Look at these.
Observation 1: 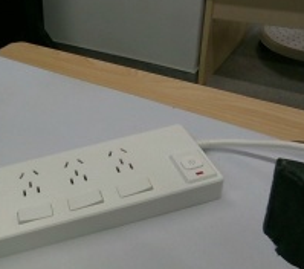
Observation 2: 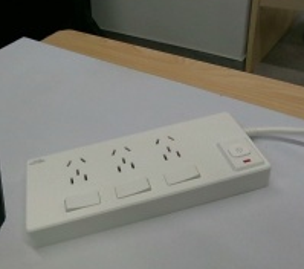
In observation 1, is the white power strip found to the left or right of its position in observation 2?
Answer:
Left
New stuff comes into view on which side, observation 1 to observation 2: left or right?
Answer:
Left
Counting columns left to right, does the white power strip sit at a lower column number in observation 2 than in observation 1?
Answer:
No
